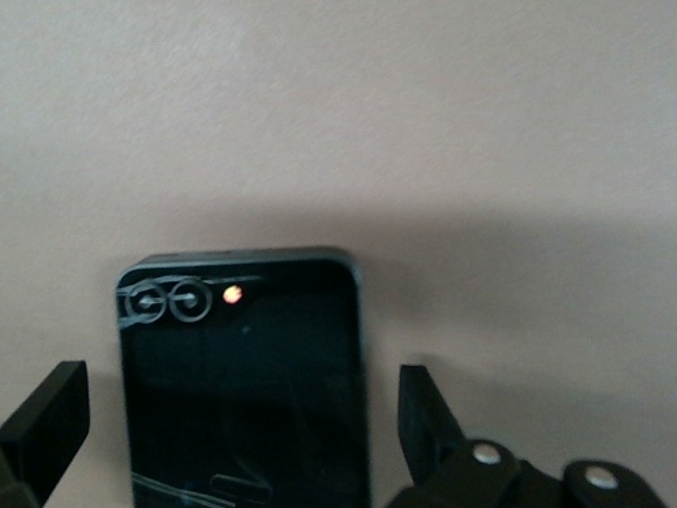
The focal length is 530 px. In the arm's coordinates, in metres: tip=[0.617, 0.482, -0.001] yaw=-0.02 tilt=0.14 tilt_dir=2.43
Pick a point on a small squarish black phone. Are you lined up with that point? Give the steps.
Small squarish black phone: at (243, 381)
Spot straight below the gripper: (248, 377)
Offset right in the image ≈ 0.001 m
Offset up in the image ≈ 0.003 m
Image right, in the arm's axes = (cos(yaw), sin(yaw)) = (cos(-0.02), sin(-0.02)) = (1.000, -0.020)
Image up, in the arm's axes = (-sin(yaw), cos(yaw)) = (0.020, 1.000)
Move = offset right × image right + offset up × image up = 0.001 × (1.000, -0.020) + 0.003 × (0.020, 1.000) = (0.001, 0.003) m
Target = tip + move = (0.617, 0.482) + (0.001, 0.003) = (0.618, 0.485) m
Distance to move = √(0.001² + 0.003²) = 0.003 m
Lined up (within 0.02 m)? 0.003 < 0.02, so yes
